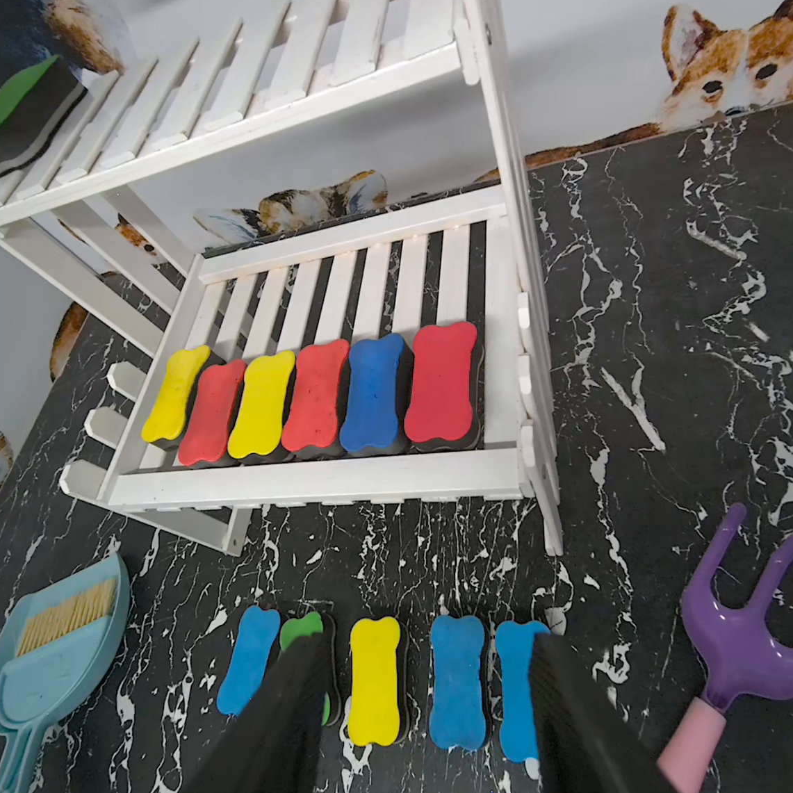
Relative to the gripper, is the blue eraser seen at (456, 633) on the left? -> no
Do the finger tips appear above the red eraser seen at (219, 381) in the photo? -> no
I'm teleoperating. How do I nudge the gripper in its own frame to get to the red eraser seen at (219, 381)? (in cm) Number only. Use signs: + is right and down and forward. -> -14.5, 4.8, 22.4
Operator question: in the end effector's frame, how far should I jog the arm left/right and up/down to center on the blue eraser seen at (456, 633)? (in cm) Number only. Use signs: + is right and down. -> 1.7, 19.3
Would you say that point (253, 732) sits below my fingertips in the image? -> yes
